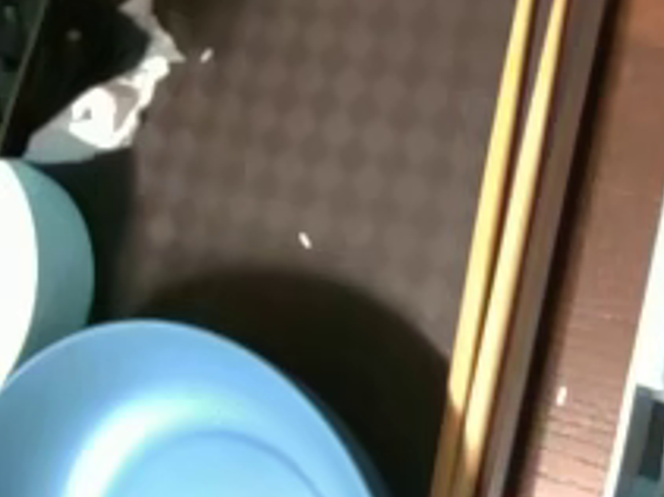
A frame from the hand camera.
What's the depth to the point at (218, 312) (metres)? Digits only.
0.407
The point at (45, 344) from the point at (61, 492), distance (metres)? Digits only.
0.059
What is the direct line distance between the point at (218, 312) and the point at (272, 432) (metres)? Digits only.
0.054
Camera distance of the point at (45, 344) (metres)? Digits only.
0.408
